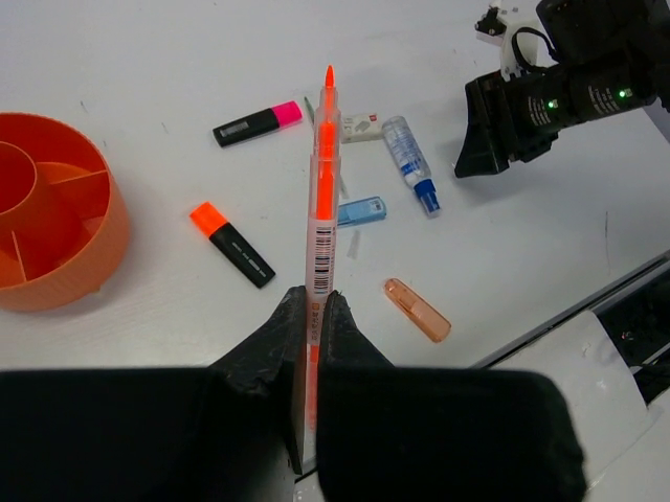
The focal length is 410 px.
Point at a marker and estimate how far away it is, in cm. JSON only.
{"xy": [222, 234], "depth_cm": 41.3}
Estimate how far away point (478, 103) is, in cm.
42.4
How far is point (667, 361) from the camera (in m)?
0.51
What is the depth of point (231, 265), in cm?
42.1
